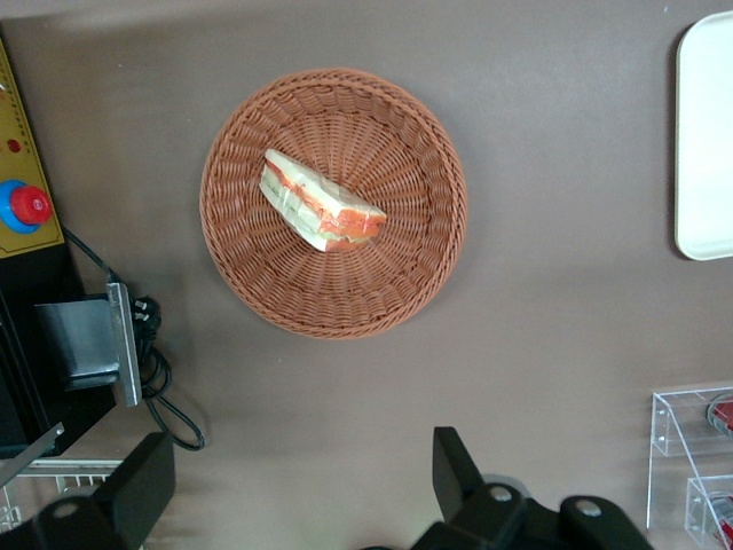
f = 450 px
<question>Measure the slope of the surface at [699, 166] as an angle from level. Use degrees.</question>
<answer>1°</answer>
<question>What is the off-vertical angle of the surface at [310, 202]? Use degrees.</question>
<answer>49°</answer>
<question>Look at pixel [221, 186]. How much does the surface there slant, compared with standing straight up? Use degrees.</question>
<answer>29°</answer>
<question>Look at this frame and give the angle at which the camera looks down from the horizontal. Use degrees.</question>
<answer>75°</answer>
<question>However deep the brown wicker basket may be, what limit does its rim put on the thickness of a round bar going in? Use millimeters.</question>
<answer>276mm</answer>
